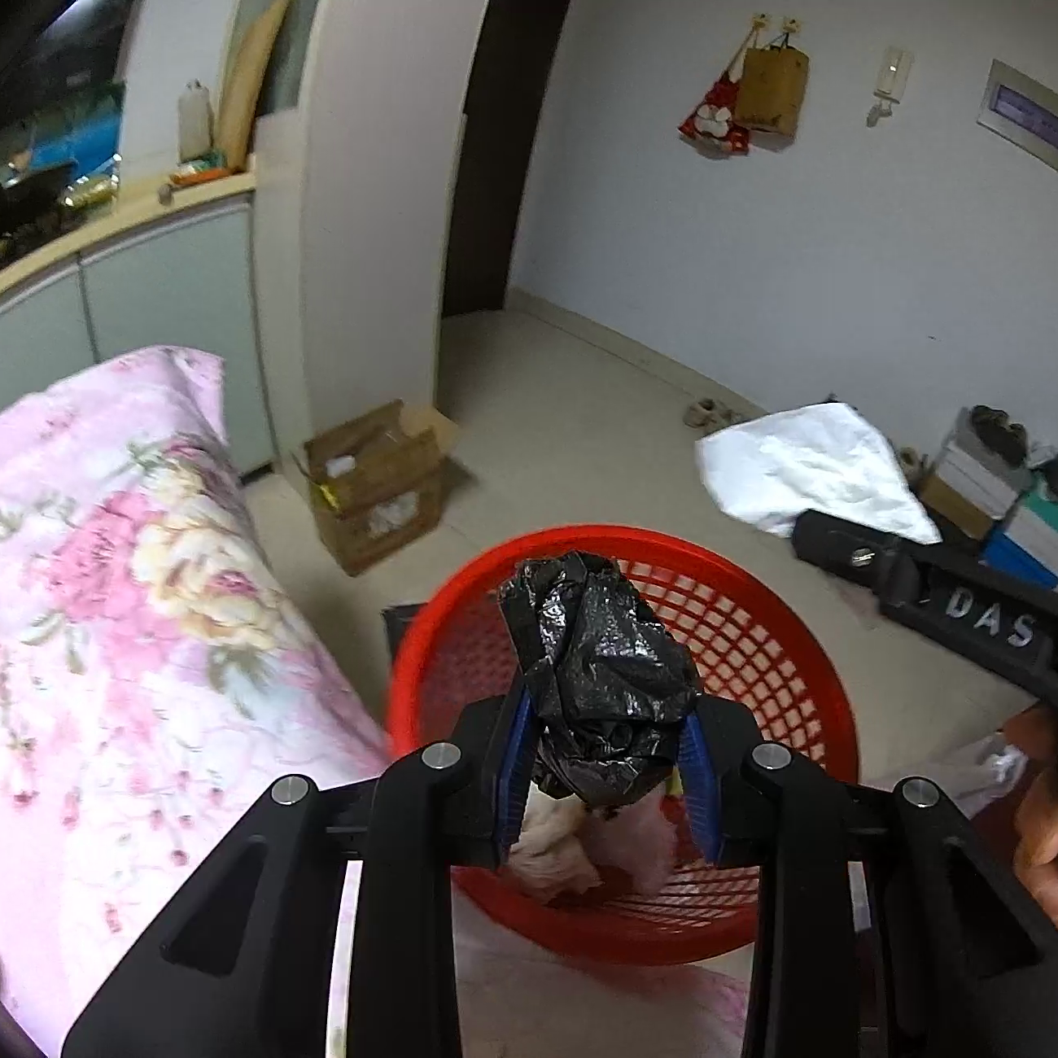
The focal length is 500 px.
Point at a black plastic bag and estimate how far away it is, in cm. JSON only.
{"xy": [611, 684], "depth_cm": 9.5}
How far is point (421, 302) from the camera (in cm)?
88.3
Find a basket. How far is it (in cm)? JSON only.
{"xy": [756, 655], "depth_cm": 26.2}
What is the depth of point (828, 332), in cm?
146.0
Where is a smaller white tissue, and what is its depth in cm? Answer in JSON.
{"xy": [819, 456], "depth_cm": 16.8}
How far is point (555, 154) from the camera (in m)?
1.638
